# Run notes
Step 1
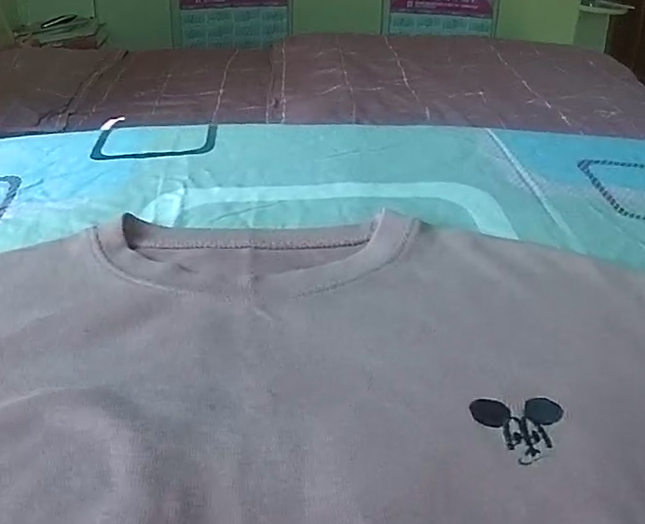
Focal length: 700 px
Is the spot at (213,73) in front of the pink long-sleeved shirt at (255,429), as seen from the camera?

no

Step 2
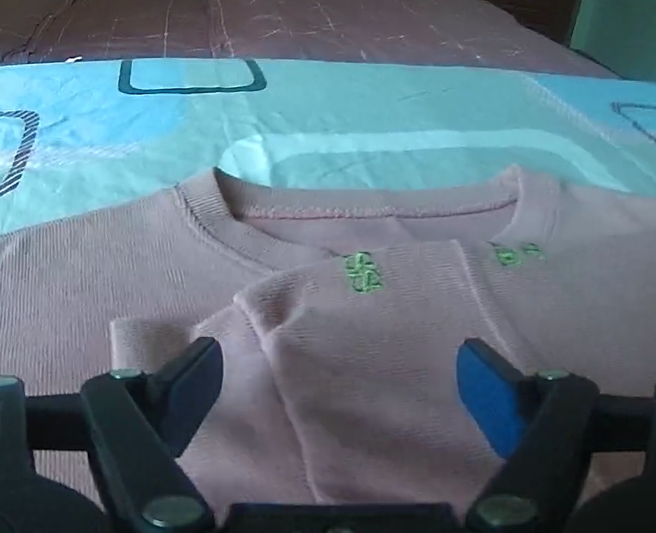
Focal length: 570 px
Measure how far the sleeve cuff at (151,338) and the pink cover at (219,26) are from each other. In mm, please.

1295

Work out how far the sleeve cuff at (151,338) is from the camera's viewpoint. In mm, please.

188

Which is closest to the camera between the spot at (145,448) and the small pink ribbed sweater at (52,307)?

spot at (145,448)

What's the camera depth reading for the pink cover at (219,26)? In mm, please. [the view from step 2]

1306

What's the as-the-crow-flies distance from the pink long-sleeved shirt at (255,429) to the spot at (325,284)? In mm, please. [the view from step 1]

119

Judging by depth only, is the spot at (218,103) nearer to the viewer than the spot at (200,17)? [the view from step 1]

yes

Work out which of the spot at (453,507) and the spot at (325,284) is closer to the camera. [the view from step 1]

spot at (453,507)

